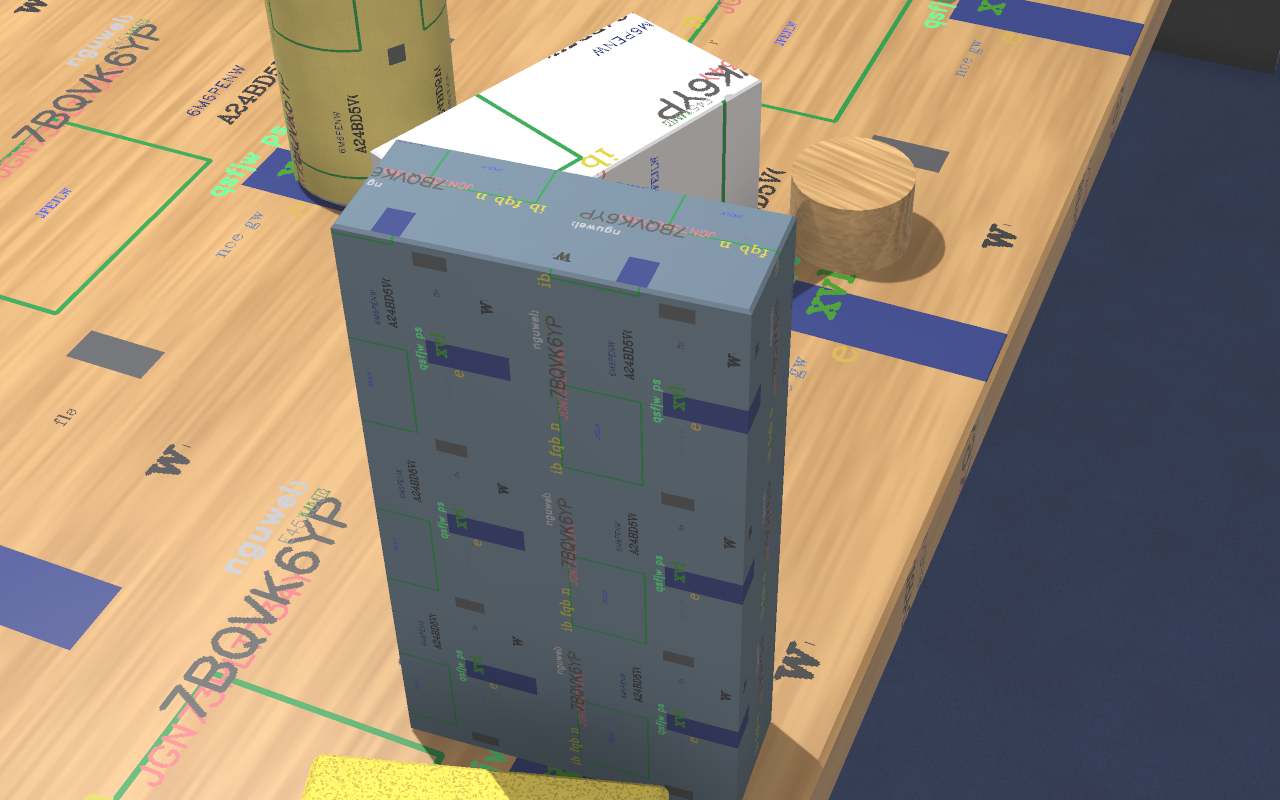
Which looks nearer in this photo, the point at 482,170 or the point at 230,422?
the point at 482,170

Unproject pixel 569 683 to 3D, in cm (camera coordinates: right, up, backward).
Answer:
(-1.9, -7.6, -50.2)

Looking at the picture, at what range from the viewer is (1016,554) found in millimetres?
1509

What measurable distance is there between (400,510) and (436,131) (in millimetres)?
197

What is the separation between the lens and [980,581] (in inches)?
58.61

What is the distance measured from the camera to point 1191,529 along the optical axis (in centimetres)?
152.6

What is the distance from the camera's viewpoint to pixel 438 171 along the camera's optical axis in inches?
17.02

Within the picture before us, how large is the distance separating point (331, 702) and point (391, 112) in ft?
0.791

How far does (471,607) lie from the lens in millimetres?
494

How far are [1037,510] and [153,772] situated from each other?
1.112 meters

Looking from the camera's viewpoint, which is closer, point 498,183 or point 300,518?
point 498,183

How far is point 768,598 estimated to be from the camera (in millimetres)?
492

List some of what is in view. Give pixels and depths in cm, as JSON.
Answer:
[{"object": "cylinder", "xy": [852, 204], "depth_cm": 67.5}]

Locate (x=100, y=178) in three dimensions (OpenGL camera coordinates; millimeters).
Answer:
(-213, 87, -743)

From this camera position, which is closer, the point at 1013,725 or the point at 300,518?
the point at 300,518

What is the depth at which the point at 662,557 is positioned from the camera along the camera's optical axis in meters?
0.456

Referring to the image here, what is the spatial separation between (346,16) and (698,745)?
303 mm

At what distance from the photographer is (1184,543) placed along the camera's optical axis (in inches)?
59.64
